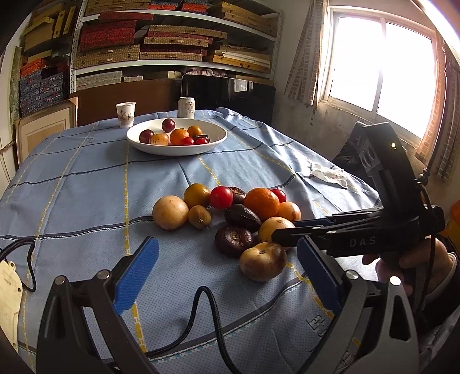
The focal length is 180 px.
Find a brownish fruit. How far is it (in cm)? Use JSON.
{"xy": [198, 215], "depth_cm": 20.4}
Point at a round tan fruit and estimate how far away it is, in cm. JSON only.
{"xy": [264, 261], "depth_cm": 14.3}
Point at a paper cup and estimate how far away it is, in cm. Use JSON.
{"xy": [125, 109], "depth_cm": 47.5}
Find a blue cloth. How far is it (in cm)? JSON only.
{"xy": [83, 194], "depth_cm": 22.3}
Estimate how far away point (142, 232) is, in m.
0.193
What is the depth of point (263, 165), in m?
0.394
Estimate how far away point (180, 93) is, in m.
1.264
